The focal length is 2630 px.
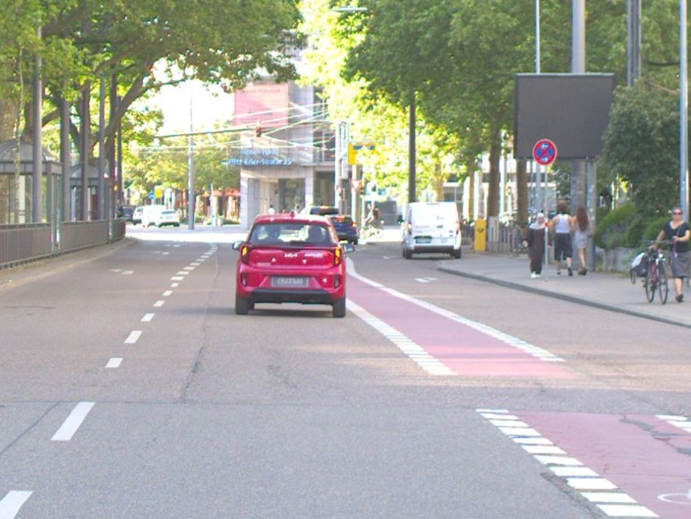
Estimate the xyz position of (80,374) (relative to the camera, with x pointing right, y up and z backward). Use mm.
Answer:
(-2342, -1015, -23191)

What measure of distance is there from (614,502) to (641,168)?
47767mm

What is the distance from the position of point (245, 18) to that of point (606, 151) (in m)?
17.3

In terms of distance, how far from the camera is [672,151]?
61.1m

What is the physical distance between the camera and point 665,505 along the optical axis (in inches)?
550

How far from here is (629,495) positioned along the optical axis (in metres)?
14.4

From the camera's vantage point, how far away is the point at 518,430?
18.4 metres

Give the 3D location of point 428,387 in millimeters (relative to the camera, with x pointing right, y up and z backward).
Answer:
(705, -1075, -22434)

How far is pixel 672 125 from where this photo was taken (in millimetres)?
60887

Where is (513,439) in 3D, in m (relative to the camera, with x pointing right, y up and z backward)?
(1.13, -1.20, -17.75)

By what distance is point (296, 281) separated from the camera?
36911 mm

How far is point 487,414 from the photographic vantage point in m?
19.8

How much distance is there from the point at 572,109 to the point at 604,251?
386cm

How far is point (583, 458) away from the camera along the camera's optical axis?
16608mm

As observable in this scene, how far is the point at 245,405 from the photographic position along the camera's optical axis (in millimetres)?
20046
